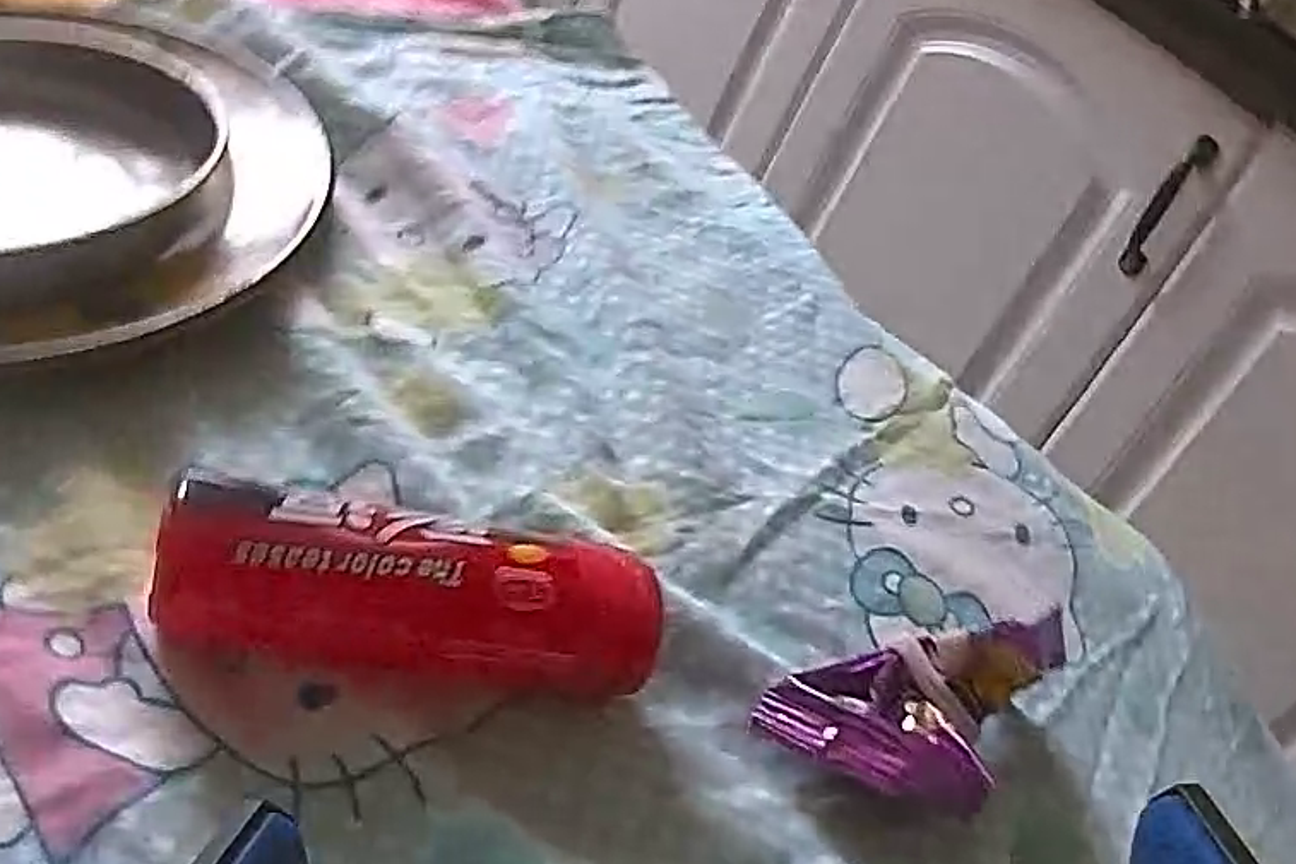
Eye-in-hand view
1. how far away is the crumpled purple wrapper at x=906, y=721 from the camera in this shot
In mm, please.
Its depth is about 215 mm.
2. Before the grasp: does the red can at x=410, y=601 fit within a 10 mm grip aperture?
No.
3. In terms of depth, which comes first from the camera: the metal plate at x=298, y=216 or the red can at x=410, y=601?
The red can is the nearer one.
